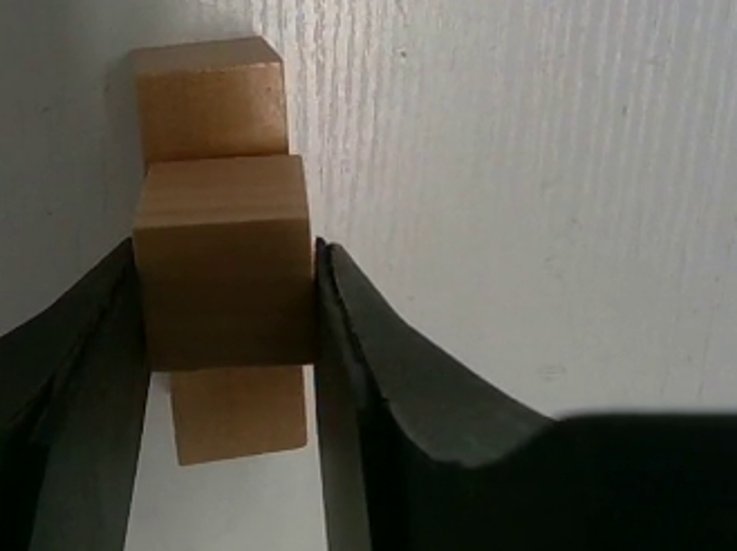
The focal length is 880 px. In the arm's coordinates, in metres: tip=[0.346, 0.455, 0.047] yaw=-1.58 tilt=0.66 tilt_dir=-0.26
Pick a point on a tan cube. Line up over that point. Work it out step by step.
Tan cube: pixel (222, 225)
Where the gripper would land: (234, 258)
Gap right in the picture ≈ -0.004 m
Gap up in the picture ≈ 0.014 m
Picture right, in the arm's axes = (cos(yaw), sin(yaw)) = (cos(-1.58), sin(-1.58)) = (-0.009, -1.000)
Picture up, in the arm's axes = (-sin(yaw), cos(yaw)) = (1.000, -0.009)
Move = gap right * picture right + gap up * picture up = -0.004 * (-0.009, -1.000) + 0.014 * (1.000, -0.009) = (0.014, 0.004) m
New position = tip + move = (0.346, 0.455) + (0.014, 0.004) = (0.360, 0.459) m
Length of the move = sqrt(0.014^2 + 0.004^2) = 0.015 m
Lined up before moving (within 0.02 m)? 0.015 < 0.02, so yes
